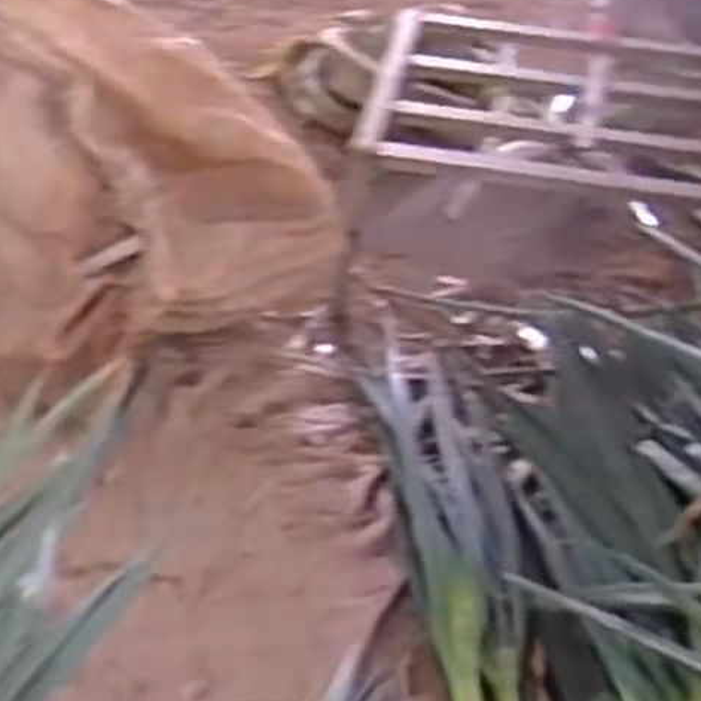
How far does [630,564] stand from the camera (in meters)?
1.085

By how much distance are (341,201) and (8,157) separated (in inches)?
17.37

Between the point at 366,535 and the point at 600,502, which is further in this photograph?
the point at 366,535

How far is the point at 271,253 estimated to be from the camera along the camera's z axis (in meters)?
1.455

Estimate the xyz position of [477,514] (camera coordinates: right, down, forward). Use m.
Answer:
(0.137, 0.177, 1.234)

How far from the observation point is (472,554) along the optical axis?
1.200 meters

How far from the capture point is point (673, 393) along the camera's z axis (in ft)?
3.996

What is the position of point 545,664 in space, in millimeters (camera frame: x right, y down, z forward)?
(187, 302, 1100)

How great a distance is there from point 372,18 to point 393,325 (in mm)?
924

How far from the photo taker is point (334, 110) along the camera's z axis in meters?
2.045

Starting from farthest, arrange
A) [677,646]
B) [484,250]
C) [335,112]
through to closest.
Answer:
1. [335,112]
2. [484,250]
3. [677,646]

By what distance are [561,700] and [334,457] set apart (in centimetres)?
38.8

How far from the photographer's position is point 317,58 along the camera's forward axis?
2.175 meters

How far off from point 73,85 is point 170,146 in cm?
16.9

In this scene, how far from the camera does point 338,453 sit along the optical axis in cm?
134.2

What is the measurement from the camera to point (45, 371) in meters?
1.308

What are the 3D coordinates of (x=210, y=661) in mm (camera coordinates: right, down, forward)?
(-134, 297, 1087)

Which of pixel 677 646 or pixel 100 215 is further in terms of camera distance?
pixel 100 215

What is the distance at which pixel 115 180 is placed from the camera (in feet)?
4.174

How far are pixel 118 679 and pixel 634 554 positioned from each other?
503mm

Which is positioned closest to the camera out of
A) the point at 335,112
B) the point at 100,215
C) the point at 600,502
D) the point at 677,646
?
the point at 677,646

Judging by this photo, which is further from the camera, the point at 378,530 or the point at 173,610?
the point at 378,530

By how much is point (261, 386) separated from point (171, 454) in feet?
0.486
